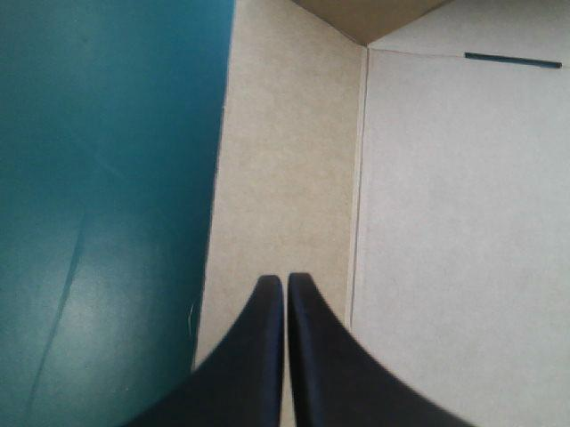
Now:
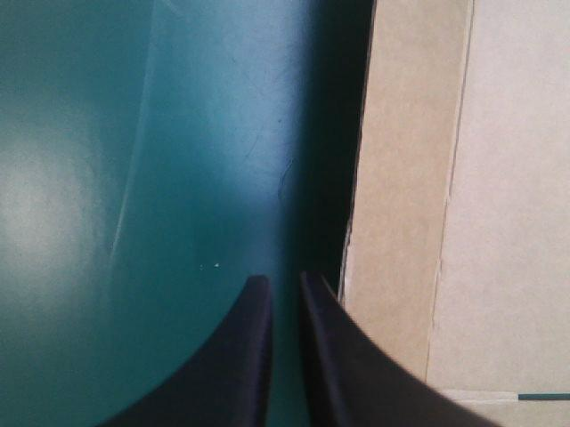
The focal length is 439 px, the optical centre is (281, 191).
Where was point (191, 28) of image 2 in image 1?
[120, 176]
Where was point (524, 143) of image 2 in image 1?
[416, 271]
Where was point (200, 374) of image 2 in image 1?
on the gripper
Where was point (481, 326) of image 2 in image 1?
out of view
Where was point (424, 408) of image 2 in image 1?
on the gripper
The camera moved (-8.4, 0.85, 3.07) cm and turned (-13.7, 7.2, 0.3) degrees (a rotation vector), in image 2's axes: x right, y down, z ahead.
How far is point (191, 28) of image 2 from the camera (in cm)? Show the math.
In image 1: (120, 176)
Lens distortion: small
Corrected for the turn = (120, 176) rotated by (13.7, -7.2, -0.3) degrees = (46, 65)
Parallax in x = 46 - 191 = -145 px
Pixels from centre = 46 - 281 = -235 px
Depth = (focal length * move right - pixels from centre * move ahead) / parallax = (439 * (-8.4) - (-235) * 3.07) / (-145) = (-3687.6 - (-721.45)) / (-145) = -2966.15 / (-145) = 20.5 cm
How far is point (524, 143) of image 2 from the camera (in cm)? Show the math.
In image 1: (416, 271)
Lens distortion: small
Corrected for the turn = (416, 271) rotated by (13.7, -7.2, -0.3) degrees = (356, 164)
Parallax in x = 356 - 524 = -168 px
Pixels from centre = 356 - 281 = 75 px
Depth = (focal length * move right - pixels from centre * move ahead) / parallax = (439 * (-8.4) - 75 * 3.07) / (-168) = (-3687.6 - 230.25) / (-168) = -3917.85 / (-168) = 23.3 cm
